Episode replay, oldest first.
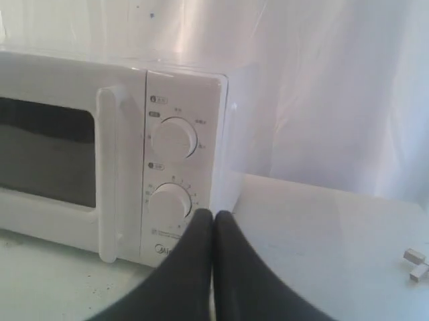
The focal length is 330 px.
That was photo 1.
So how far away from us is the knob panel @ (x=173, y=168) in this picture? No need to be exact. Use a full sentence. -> The distance between the lens and the knob panel @ (x=173, y=168) is 36 centimeters.
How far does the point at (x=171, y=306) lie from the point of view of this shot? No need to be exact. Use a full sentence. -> The camera sees the point at (x=171, y=306) at a depth of 6 centimeters.
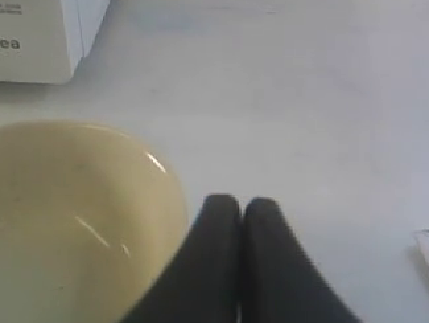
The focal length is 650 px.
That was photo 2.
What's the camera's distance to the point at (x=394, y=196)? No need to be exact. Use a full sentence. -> The image puts the point at (x=394, y=196) at a depth of 34 centimeters.
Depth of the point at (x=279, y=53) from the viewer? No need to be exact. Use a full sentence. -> The image puts the point at (x=279, y=53) at a depth of 44 centimeters.
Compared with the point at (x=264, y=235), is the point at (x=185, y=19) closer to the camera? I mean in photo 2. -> no
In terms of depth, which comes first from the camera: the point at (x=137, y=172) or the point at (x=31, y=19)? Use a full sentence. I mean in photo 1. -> Between the point at (x=137, y=172) and the point at (x=31, y=19), the lens is nearest to the point at (x=137, y=172).
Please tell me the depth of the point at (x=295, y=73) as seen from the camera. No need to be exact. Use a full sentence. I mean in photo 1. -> From where the picture was taken, the point at (x=295, y=73) is about 70 centimeters away.
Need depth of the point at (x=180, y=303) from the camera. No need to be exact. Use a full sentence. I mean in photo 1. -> Seen from the camera, the point at (x=180, y=303) lies at a depth of 6 centimeters.
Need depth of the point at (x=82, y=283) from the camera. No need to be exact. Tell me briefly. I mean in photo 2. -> The point at (x=82, y=283) sits 30 centimeters from the camera.
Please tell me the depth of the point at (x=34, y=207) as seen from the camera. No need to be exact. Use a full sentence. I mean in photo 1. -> The camera sees the point at (x=34, y=207) at a depth of 45 centimeters.
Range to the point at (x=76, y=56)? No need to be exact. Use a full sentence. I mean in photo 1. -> The camera is separated from the point at (x=76, y=56) by 40 centimeters.
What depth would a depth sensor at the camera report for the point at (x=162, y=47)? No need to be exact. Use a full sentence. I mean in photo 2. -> Seen from the camera, the point at (x=162, y=47) lies at a depth of 45 centimeters.
